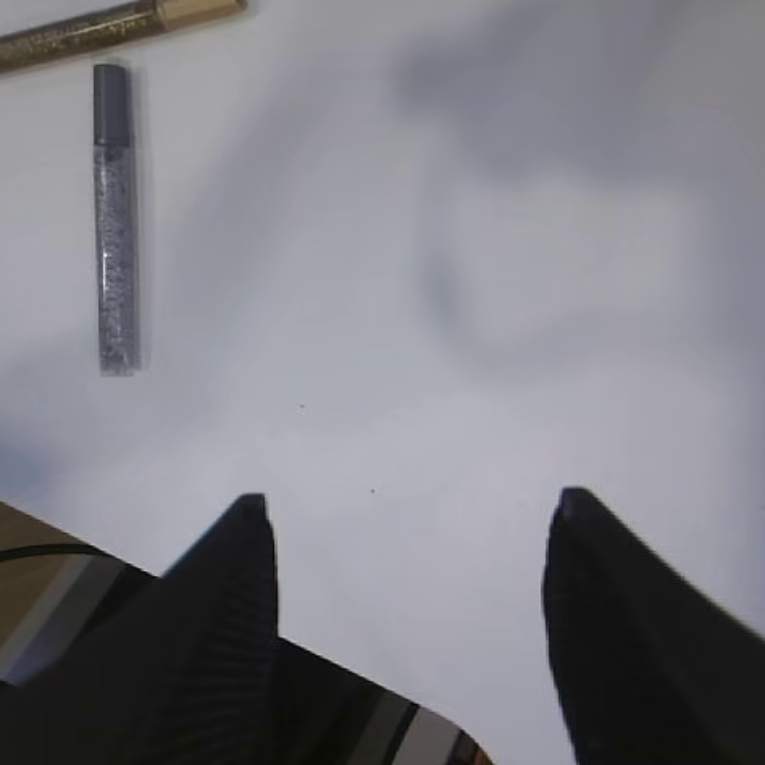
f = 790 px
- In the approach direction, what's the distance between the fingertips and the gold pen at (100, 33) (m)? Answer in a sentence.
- The approach-axis offset between the TCP and the gold pen at (100, 33) is 0.256 m.
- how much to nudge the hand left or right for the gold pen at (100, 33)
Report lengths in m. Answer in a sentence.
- The left-right offset of the gold pen at (100, 33) with respect to the end effector is 0.120 m to the left.
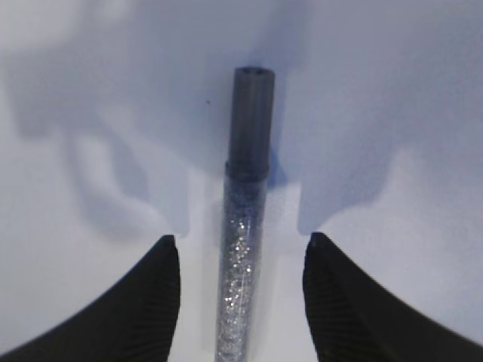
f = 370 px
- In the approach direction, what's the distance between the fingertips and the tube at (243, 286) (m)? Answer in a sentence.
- The approach-axis offset between the TCP and the tube at (243, 286) is 0.007 m.
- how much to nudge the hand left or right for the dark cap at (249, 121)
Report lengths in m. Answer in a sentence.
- The left-right offset of the dark cap at (249, 121) with respect to the end effector is 0.003 m to the right.
